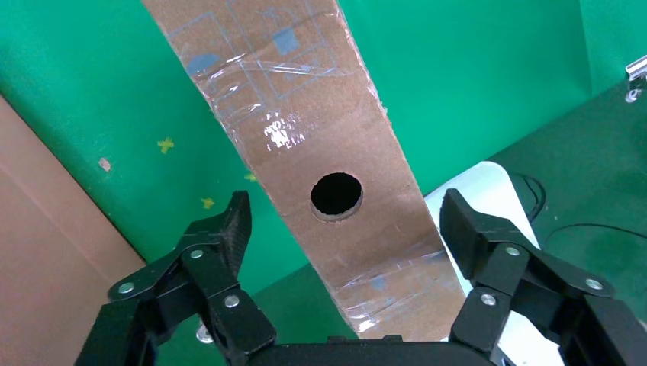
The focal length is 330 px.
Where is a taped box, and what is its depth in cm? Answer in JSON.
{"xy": [268, 53], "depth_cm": 10.6}
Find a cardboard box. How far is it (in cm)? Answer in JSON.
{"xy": [68, 255], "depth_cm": 26.2}
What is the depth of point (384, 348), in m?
0.075
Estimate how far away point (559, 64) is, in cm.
37.8
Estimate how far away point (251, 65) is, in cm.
10.6
